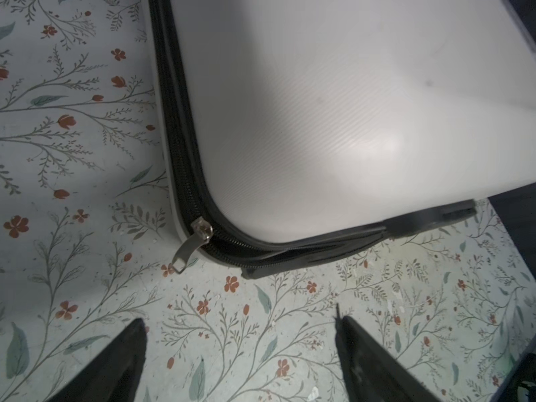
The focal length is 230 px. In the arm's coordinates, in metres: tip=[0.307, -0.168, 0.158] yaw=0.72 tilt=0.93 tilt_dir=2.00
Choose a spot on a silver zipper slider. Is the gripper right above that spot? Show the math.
Silver zipper slider: at (202, 228)
Spot straight below the gripper: (186, 317)
Offset right in the picture: about -0.012 m, after correcting for the viewing angle (in raw pixels, the point is right of the landing spot)
Offset up in the picture: about 0.049 m
Picture right, in the arm's axes = (cos(yaw), sin(yaw)) = (cos(0.72), sin(0.72)) = (0.752, 0.659)
Picture up, in the arm's axes = (-sin(yaw), cos(yaw)) = (-0.659, 0.752)
Move = offset right * picture right + offset up * picture up = -0.012 * (0.752, 0.659) + 0.049 * (-0.659, 0.752) = (-0.041, 0.029) m
Goal = tip + move = (0.307, -0.168) + (-0.041, 0.029) = (0.266, -0.139) m
Distance to move = sqrt((-0.041)^2 + 0.029^2) = 0.050 m
Lined up (within 0.02 m)? 0.050 >= 0.02, so no
